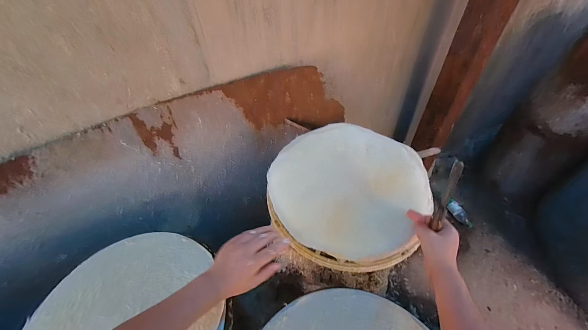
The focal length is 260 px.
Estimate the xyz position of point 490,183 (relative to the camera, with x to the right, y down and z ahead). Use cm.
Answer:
(120.5, 11.5, 157.3)

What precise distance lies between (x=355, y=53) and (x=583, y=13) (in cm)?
161.5

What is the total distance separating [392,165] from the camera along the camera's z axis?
0.643m

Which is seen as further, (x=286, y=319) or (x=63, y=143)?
(x=63, y=143)

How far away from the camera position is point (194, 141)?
811 mm

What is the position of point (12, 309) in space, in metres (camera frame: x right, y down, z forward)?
(-0.825, 0.425, 0.752)

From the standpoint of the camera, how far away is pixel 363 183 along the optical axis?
24.78 inches

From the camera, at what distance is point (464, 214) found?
4.786ft

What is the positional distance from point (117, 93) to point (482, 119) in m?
1.962

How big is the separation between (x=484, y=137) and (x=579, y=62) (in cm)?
67.0

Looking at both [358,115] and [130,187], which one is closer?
[130,187]

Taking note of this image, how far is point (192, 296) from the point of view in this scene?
37.5 cm

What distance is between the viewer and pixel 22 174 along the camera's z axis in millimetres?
627

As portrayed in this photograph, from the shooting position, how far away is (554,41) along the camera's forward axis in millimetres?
1486

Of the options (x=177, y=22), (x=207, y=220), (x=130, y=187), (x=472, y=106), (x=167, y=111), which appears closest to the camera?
(x=177, y=22)

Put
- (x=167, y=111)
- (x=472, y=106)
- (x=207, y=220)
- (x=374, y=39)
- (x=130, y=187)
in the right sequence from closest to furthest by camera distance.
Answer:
1. (x=167, y=111)
2. (x=130, y=187)
3. (x=374, y=39)
4. (x=207, y=220)
5. (x=472, y=106)

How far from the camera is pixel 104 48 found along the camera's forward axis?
56.4 cm

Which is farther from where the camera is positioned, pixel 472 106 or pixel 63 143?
pixel 472 106

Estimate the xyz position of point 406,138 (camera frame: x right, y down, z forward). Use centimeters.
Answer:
(59.5, -13.8, 135.9)

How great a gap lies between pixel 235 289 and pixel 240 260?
0.151 ft

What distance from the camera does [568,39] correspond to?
1534mm

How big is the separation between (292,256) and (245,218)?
1.814 ft

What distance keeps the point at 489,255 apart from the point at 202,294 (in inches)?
60.06
